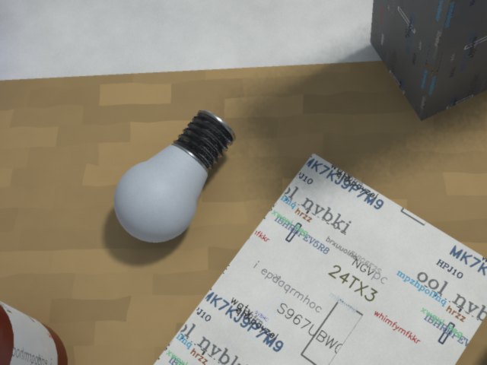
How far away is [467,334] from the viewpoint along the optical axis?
1.104ft

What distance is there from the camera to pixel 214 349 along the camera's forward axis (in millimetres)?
348

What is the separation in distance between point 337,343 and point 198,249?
8.9 centimetres

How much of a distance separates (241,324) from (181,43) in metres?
0.179

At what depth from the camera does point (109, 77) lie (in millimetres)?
428

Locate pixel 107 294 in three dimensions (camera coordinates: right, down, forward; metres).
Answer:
(-0.072, 0.059, 0.376)

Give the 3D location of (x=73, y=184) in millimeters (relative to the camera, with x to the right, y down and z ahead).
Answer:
(-97, 1, 404)

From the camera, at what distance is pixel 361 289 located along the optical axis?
1.151 ft

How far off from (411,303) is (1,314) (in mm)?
189

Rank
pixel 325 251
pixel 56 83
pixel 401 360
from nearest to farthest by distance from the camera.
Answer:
1. pixel 401 360
2. pixel 325 251
3. pixel 56 83

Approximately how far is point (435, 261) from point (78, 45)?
0.251 metres

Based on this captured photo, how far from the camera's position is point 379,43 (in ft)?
1.314

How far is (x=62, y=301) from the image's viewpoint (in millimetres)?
378

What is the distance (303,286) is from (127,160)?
0.127 metres

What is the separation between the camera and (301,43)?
0.423 m

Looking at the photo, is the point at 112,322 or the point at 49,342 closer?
the point at 49,342

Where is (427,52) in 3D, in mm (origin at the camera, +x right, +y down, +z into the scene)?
(88, -62, 340)

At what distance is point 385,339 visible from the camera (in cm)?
34.0

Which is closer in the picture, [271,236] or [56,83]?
[271,236]

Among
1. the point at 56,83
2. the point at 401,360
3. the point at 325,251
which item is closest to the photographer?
the point at 401,360

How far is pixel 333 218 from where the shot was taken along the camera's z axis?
0.366 m
